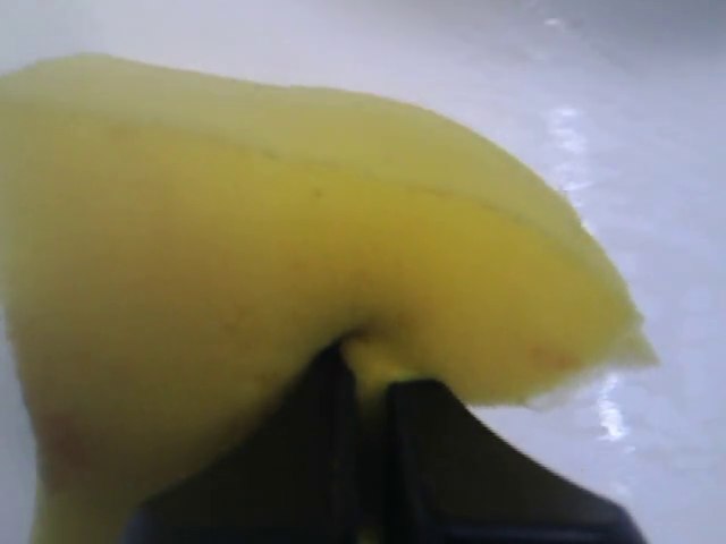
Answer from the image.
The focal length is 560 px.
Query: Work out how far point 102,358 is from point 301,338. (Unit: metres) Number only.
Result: 0.04
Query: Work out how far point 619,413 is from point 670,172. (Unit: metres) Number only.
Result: 0.07
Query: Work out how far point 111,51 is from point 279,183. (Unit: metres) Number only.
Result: 0.04
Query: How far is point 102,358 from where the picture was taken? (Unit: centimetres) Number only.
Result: 12
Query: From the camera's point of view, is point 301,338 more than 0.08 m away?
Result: Yes.
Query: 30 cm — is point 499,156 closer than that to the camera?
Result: Yes.
